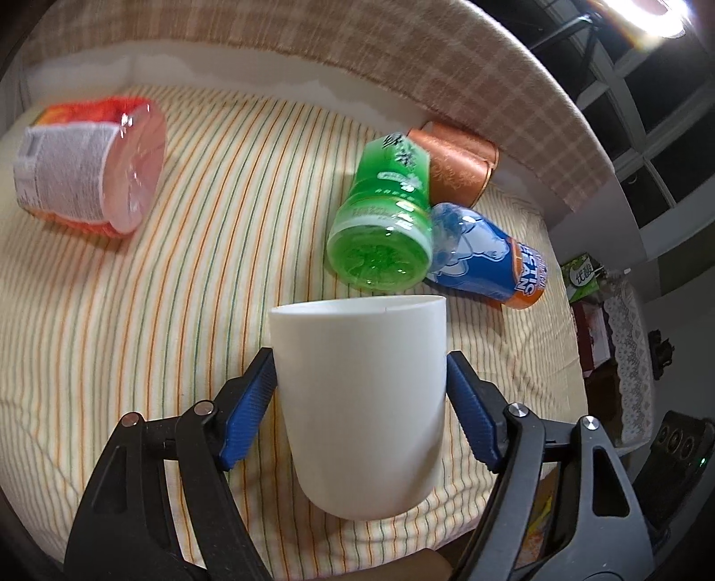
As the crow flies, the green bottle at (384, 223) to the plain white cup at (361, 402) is 9 centimetres.
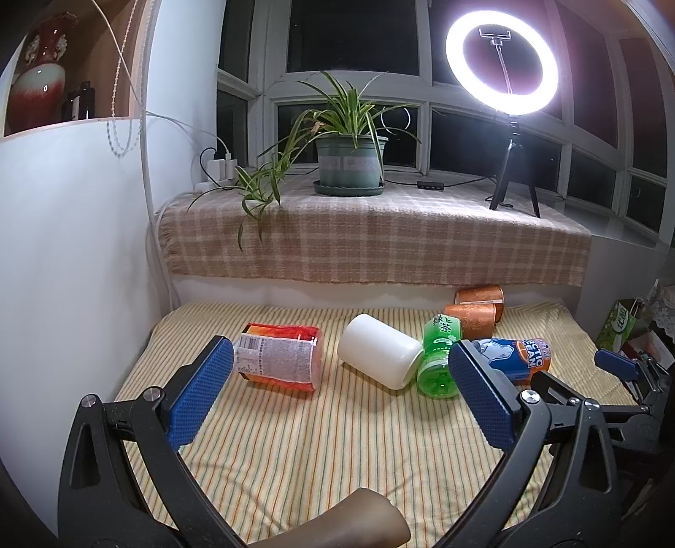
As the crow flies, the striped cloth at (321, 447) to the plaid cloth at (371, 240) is 31 centimetres.
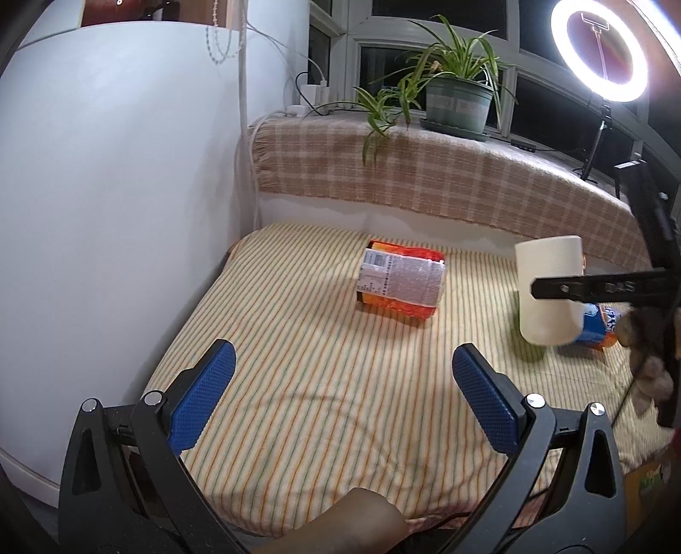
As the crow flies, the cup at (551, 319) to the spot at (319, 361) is 24 centimetres.
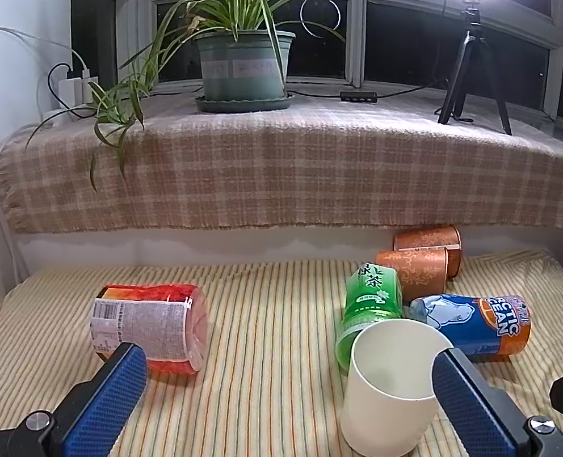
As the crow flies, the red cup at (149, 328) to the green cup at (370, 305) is 20 centimetres.
